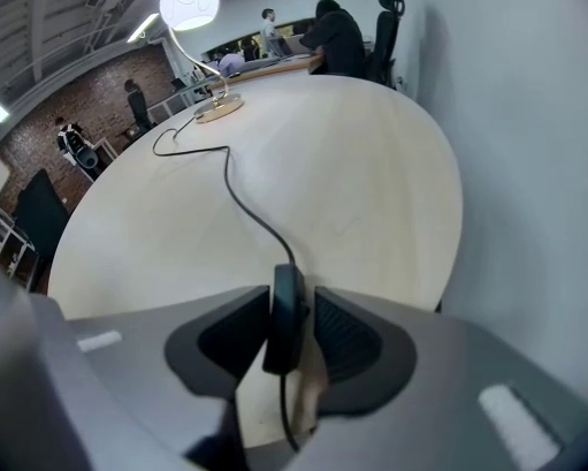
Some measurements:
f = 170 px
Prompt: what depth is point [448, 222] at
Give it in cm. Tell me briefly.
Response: From the lens, point [448, 222] is about 11.5 centimetres away.

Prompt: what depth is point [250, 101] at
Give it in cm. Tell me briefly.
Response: From the lens, point [250, 101] is about 39.5 centimetres away.

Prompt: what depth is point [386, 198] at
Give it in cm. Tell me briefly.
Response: From the lens, point [386, 198] is about 14.1 centimetres away.

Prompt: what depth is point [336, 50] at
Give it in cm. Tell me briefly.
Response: From the lens, point [336, 50] is about 72.9 centimetres away.

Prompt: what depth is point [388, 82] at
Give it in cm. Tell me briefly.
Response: From the lens, point [388, 82] is about 81.9 centimetres away.

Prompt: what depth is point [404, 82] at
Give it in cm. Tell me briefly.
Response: From the lens, point [404, 82] is about 113.0 centimetres away.

